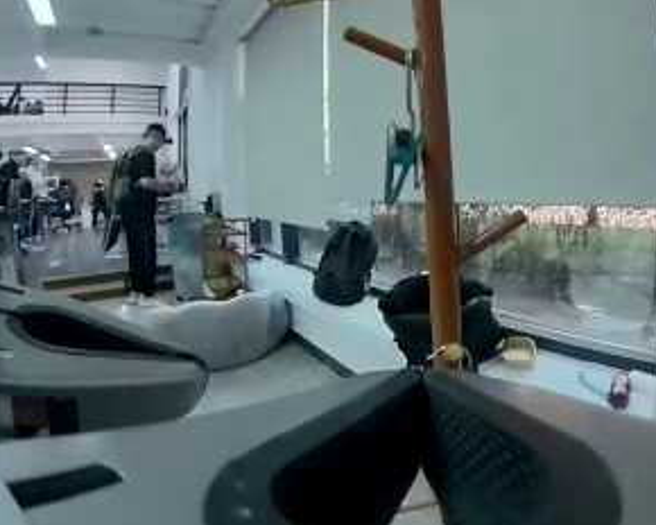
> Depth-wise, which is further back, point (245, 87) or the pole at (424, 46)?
point (245, 87)
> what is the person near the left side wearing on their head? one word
cap
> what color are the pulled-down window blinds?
pale grayish green
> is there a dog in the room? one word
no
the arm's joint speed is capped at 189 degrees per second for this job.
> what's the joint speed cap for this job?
the joint speed is capped at 189 degrees per second.
